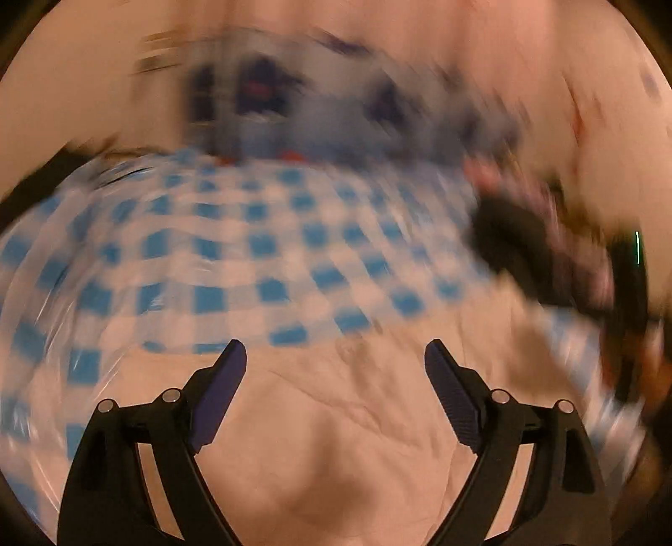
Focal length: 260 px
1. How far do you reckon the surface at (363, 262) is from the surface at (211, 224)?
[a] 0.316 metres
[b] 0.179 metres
a
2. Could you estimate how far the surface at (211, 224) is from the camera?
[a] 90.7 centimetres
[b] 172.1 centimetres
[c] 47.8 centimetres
c
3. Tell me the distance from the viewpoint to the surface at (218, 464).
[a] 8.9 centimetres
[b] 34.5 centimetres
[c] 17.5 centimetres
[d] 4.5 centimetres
c
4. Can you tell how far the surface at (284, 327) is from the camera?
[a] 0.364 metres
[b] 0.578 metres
a
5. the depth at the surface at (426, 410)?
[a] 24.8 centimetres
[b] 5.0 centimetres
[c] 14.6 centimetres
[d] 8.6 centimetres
a
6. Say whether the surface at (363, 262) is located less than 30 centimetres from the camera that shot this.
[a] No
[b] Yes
a
